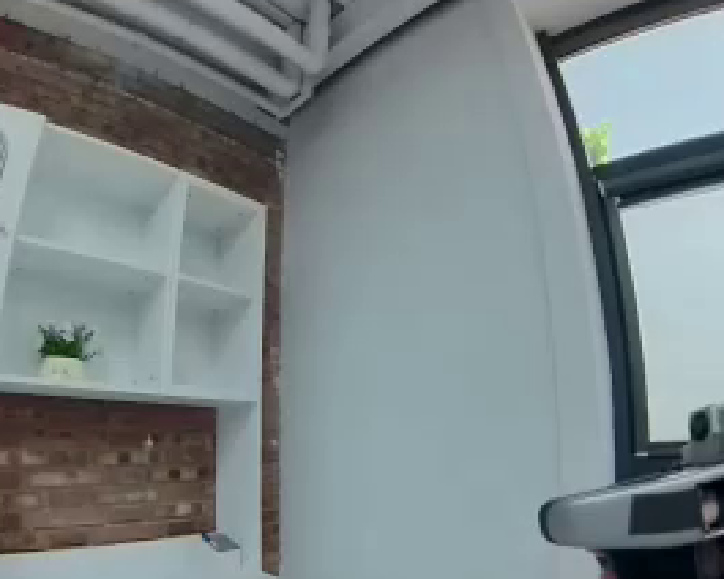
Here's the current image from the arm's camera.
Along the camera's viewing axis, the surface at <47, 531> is 82.6 cm out.
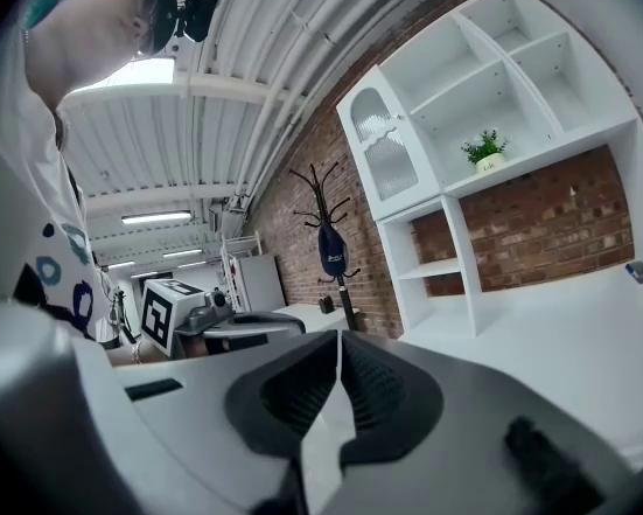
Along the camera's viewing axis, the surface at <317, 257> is 174.9 cm out.
